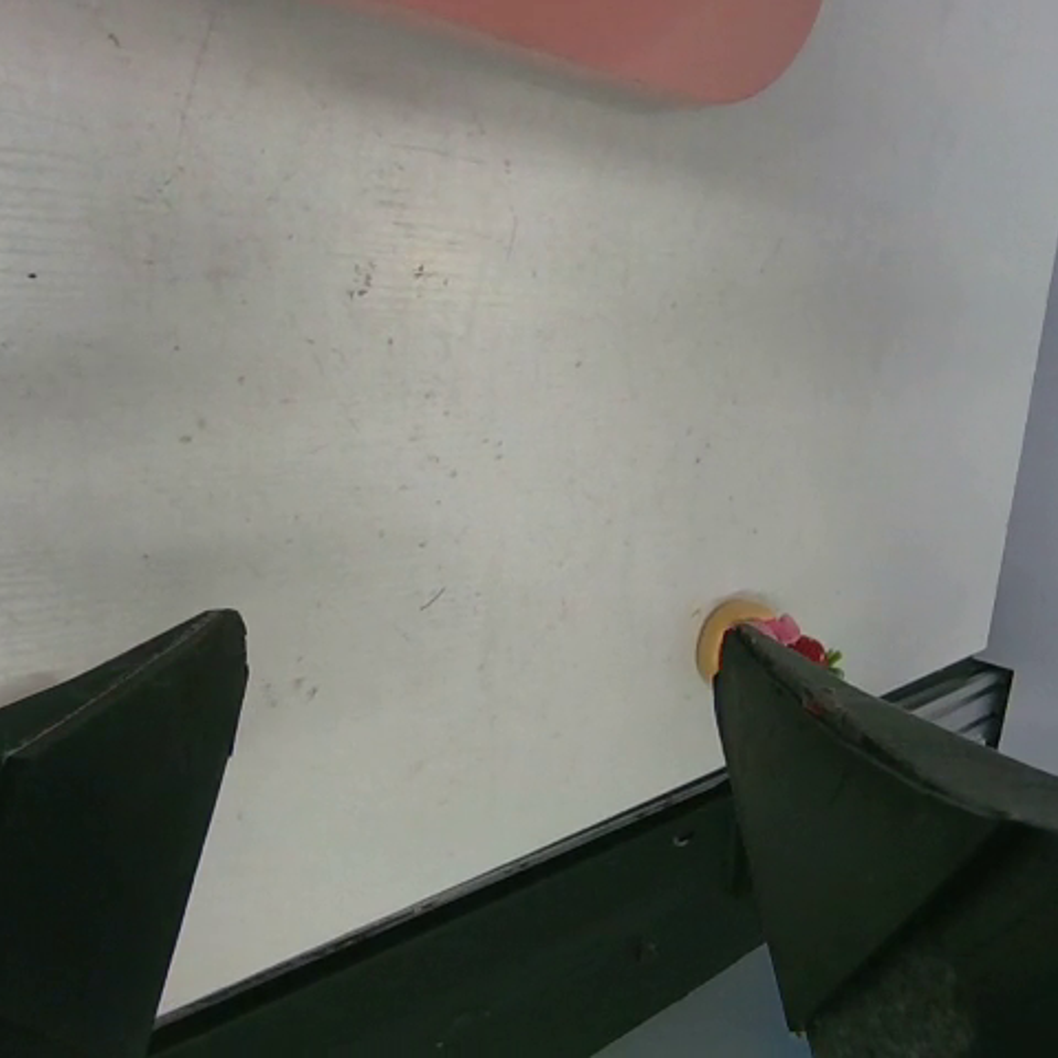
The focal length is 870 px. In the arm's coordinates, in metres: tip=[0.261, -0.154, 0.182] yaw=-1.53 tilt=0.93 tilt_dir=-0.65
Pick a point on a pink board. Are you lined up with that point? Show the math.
Pink board: at (684, 49)
Spot straight below the gripper: (154, 501)
Offset right in the image ~ 0.206 m
Offset up in the image ~ 0.166 m
Image right, in the arm's axes = (cos(yaw), sin(yaw)) = (cos(-1.53), sin(-1.53)) = (0.041, -0.999)
Image up, in the arm's axes = (-sin(yaw), cos(yaw)) = (0.999, 0.041)
Move = offset right * image right + offset up * image up = 0.206 * (0.041, -0.999) + 0.166 * (0.999, 0.041) = (0.174, -0.199) m
Goal = tip + move = (0.261, -0.154) + (0.174, -0.199) = (0.435, -0.353) m
Distance to move = sqrt(0.174**2 + (-0.199)**2) = 0.264 m
Lined up (within 0.02 m)? 0.264 >= 0.02, so no
